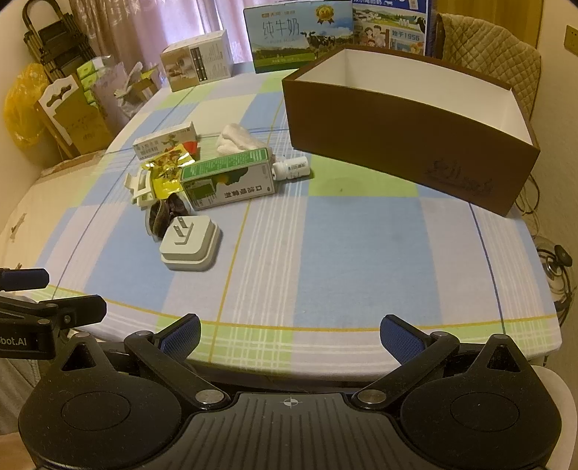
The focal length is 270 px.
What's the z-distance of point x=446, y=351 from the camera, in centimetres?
7.1 centimetres
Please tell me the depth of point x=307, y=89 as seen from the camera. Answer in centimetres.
33.1 centimetres
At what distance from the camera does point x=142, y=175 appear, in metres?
0.403 metres
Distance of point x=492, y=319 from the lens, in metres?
0.220 metres
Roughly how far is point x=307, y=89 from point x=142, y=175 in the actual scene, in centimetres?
28.9 centimetres
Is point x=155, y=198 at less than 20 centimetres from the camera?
No
